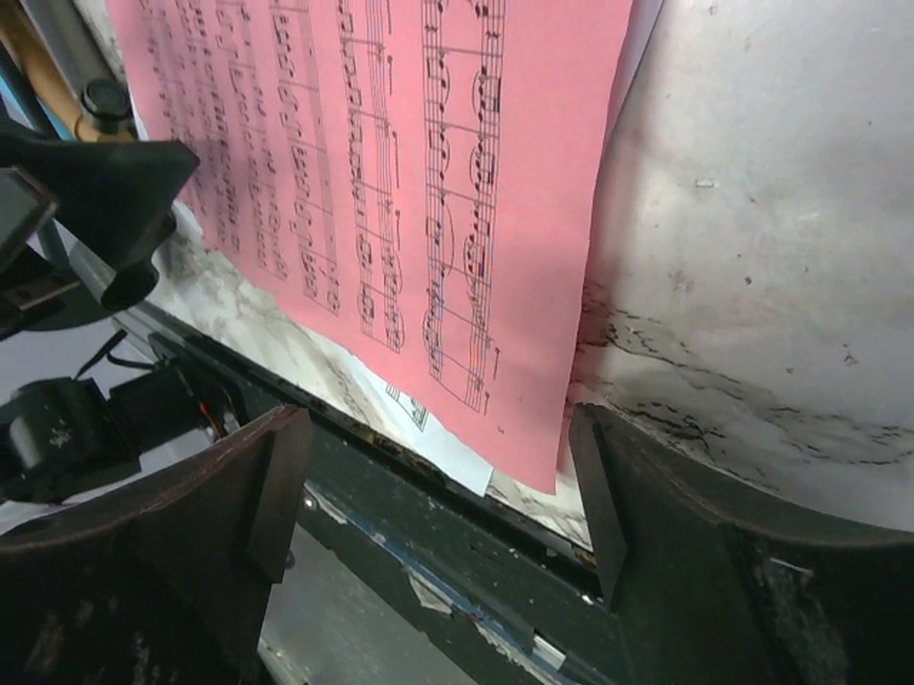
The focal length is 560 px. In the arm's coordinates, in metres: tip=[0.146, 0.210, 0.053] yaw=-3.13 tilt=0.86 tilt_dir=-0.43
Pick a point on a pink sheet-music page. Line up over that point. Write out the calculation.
Pink sheet-music page: pixel (397, 150)
Going straight down, the gripper lands at: (529, 367)
Error right in the image: about -0.056 m
Error up in the image: about 0.057 m
Image right, in the arm's axes = (cos(yaw), sin(yaw)) = (cos(-3.13), sin(-3.13)) = (-1.000, -0.012)
Image up, in the arm's axes = (-sin(yaw), cos(yaw)) = (0.012, -1.000)
Move = error right * image right + error up * image up = -0.056 * (-1.000, -0.012) + 0.057 * (0.012, -1.000) = (0.057, -0.056) m
Target = tip + move = (0.146, 0.210) + (0.057, -0.056) = (0.203, 0.154) m
Distance to move = sqrt(0.057^2 + (-0.056)^2) = 0.080 m
Already lined up (within 0.02 m)? 0.080 >= 0.02, so no
